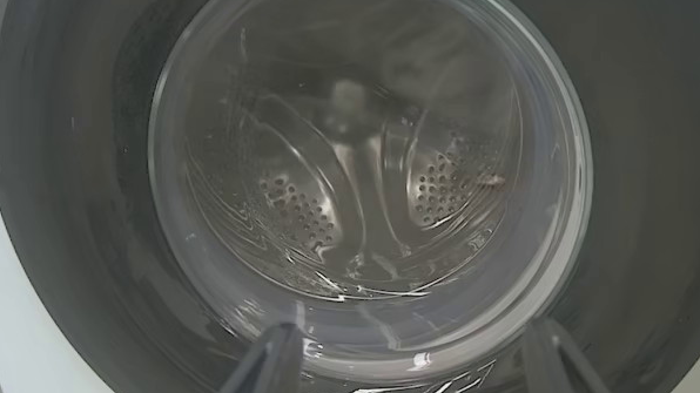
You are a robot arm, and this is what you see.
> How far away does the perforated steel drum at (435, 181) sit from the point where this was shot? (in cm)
It's 48.1cm away.
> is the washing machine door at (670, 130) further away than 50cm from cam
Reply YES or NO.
NO
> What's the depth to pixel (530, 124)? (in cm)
44.8cm from the camera.
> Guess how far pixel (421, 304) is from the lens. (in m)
The depth is 0.497m.
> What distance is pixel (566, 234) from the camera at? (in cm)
It's 44.6cm away.
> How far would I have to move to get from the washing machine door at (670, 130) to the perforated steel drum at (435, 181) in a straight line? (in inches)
About 7.1in.
